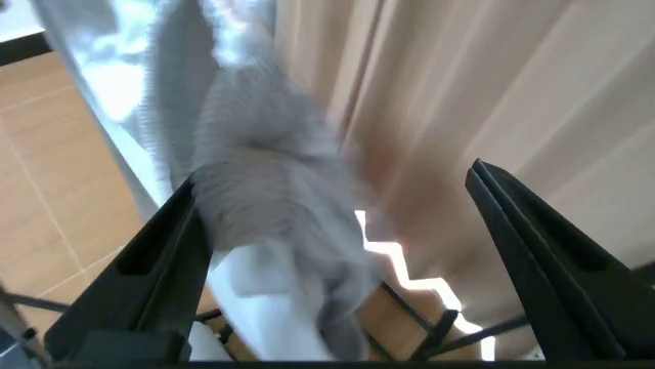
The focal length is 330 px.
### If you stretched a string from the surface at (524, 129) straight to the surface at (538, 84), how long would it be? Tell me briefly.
Looks like 3.4 inches.

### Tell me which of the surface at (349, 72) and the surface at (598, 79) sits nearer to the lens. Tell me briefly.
The surface at (598, 79) is nearer the lens.

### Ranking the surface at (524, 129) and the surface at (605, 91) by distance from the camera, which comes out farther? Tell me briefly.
The surface at (524, 129) lies farther out.

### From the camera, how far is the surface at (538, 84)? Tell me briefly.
I'd estimate 20.9 inches.

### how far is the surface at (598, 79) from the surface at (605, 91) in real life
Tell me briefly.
Close to 0.8 inches.

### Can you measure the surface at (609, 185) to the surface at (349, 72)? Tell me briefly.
roughly 21.5 inches

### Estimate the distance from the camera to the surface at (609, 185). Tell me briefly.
I'd say 21.4 inches.

